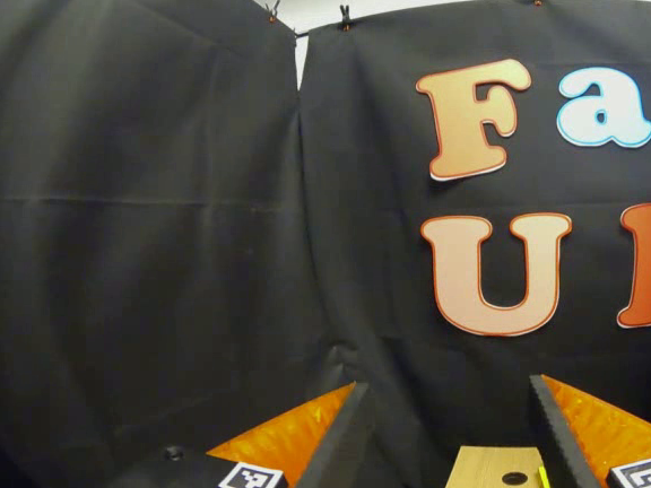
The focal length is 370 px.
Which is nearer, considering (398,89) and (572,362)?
(572,362)

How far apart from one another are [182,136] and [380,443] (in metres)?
0.970

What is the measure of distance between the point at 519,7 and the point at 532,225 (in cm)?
67.5

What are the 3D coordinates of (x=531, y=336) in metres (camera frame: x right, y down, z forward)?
(0.440, 0.245, 0.683)

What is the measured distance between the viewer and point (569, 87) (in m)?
0.607

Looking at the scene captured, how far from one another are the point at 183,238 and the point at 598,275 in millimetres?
816

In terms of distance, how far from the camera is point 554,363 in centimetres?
65.0

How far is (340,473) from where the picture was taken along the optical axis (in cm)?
9.9

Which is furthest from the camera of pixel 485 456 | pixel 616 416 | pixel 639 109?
pixel 485 456

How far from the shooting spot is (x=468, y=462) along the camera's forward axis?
26.37 inches

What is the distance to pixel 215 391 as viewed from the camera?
60.6 cm

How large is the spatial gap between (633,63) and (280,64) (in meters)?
0.895

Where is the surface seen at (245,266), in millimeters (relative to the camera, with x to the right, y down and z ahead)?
(-165, 51, 726)

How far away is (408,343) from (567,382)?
1.340ft

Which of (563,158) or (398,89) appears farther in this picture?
(398,89)

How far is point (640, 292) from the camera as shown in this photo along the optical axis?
1.718 feet

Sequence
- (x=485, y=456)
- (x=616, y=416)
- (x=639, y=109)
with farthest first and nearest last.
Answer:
1. (x=485, y=456)
2. (x=639, y=109)
3. (x=616, y=416)

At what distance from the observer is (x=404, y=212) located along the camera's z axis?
2.772ft

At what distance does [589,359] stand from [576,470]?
76.7 cm

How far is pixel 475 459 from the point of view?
2.227ft

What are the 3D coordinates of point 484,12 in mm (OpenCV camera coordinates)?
(361, -696, 700)

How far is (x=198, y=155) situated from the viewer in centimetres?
64.8
